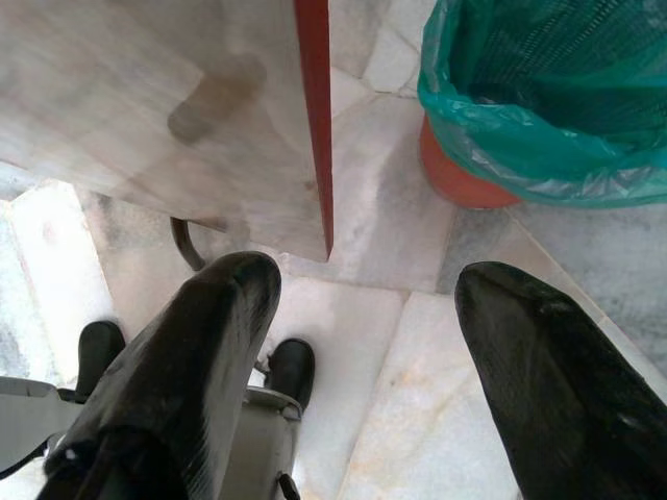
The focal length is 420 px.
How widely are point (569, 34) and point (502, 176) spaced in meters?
0.24

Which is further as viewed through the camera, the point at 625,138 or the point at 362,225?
the point at 362,225

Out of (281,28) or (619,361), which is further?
(281,28)

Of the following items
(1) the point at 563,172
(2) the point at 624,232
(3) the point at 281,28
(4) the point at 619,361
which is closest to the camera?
(4) the point at 619,361

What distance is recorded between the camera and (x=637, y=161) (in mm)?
387

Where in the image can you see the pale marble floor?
(406, 261)

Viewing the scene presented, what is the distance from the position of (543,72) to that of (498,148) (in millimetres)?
245

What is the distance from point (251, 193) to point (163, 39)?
0.420ft

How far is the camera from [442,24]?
399 mm

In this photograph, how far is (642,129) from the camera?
0.42 m

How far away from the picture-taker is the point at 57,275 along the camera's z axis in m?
0.67

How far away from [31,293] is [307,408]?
1.559 feet

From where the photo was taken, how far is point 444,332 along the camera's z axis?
2.069 ft

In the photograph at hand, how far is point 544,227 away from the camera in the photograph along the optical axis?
64.1 cm

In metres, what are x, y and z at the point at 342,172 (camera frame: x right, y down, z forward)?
(0.017, -0.119, 0.666)

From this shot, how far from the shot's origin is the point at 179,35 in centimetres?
9.1

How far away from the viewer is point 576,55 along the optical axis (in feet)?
1.62

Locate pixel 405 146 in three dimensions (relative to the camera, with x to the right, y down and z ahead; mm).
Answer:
(118, -161, 664)
